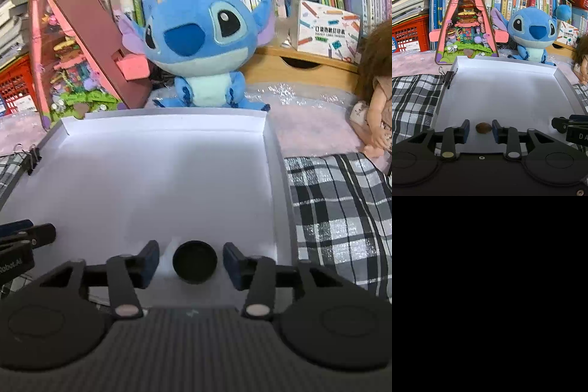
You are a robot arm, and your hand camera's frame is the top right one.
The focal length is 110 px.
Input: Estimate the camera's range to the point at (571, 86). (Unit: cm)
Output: 24.0
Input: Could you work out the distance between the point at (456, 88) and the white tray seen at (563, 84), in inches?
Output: 11.1
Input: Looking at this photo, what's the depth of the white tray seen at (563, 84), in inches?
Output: 10.5
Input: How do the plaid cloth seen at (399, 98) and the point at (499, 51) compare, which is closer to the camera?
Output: plaid cloth seen at (399, 98)
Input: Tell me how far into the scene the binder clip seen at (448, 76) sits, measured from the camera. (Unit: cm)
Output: 20.0
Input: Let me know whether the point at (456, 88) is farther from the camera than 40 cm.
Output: Nope.
